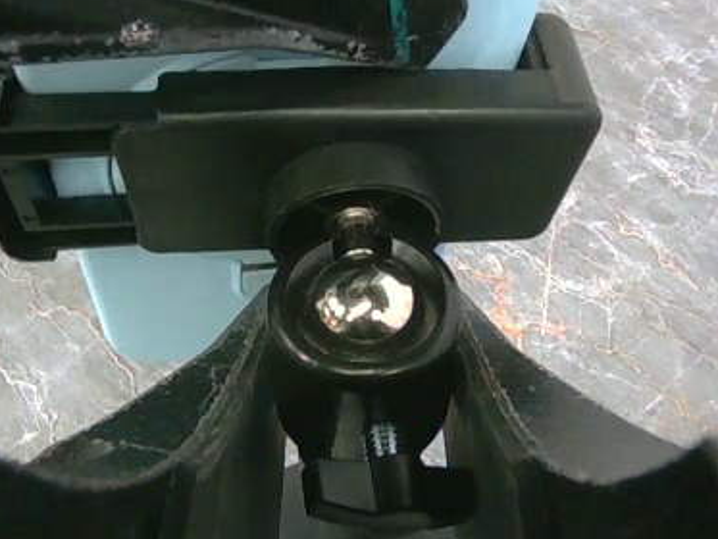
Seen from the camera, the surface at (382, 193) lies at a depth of 4.2 in.
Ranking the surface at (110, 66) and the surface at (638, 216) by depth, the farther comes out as the surface at (638, 216).
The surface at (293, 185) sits 4.2 in from the camera.
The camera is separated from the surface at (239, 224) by 4.6 in.
